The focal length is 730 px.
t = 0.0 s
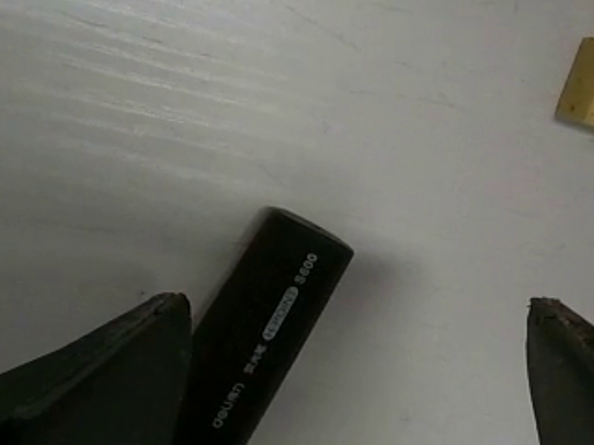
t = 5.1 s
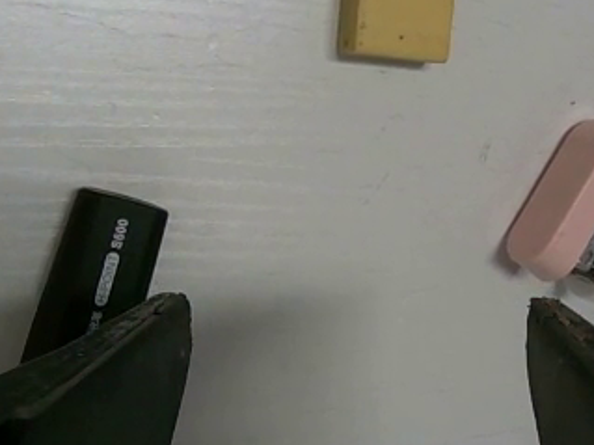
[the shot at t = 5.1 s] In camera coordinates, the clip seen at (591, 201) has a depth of 24.1 centimetres.
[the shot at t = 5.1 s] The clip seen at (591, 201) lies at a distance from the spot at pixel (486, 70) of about 5.8 centimetres.
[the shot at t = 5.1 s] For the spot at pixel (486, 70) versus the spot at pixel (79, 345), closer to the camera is the spot at pixel (79, 345).
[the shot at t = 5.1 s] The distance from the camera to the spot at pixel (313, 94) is 21.9 centimetres.
